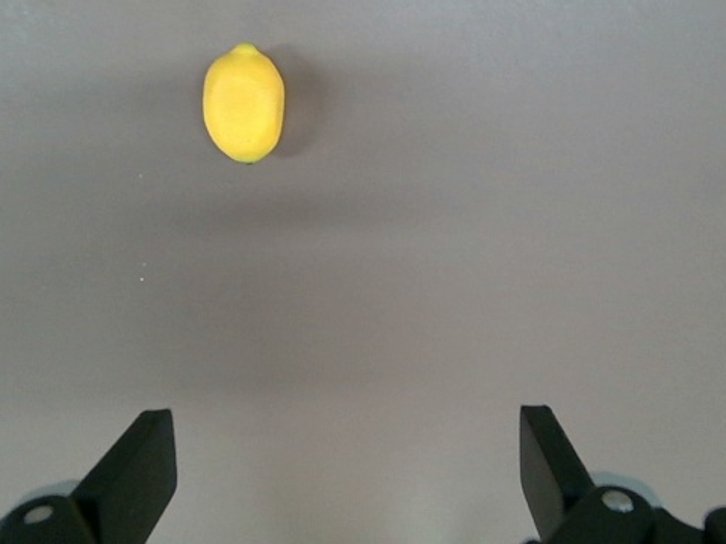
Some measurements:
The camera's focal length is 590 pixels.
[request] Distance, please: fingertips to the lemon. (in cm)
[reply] 31.5 centimetres
